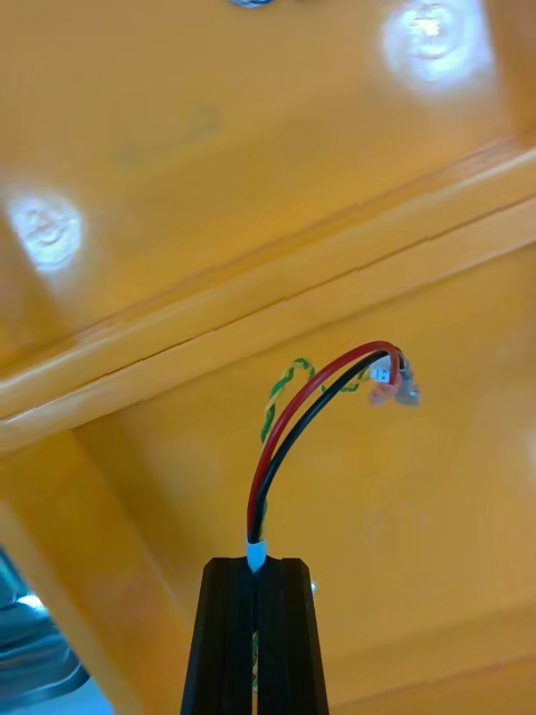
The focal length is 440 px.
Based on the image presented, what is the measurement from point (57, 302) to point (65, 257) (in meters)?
0.025

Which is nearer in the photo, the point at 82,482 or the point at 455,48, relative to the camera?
the point at 455,48

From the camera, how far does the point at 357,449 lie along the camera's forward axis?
251 mm

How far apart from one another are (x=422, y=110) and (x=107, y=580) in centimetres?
28.8

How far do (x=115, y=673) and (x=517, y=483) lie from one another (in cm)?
24.2

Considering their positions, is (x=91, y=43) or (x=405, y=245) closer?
(x=405, y=245)

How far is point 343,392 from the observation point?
0.242 metres

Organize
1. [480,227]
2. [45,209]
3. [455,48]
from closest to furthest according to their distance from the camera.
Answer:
[480,227], [455,48], [45,209]

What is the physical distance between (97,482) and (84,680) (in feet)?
0.437

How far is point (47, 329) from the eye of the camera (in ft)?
0.795

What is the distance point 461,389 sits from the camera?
0.782 ft

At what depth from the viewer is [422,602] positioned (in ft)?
0.908

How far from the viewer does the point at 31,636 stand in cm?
29.1

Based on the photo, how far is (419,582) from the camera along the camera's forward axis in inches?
10.74

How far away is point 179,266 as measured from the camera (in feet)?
0.750

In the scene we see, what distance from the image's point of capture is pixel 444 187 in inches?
6.05

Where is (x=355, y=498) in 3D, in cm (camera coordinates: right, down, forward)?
(5.7, 8.3, 25.9)

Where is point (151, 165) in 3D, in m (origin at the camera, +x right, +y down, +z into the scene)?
(-0.053, -0.094, 0.216)

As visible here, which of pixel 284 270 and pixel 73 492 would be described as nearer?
pixel 284 270

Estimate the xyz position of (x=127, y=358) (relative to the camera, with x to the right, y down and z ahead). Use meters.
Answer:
(-0.052, 0.000, 0.176)

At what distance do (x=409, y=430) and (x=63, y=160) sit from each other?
9.08 inches

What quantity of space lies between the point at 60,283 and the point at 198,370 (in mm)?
111

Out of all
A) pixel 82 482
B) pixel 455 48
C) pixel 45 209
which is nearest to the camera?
pixel 455 48
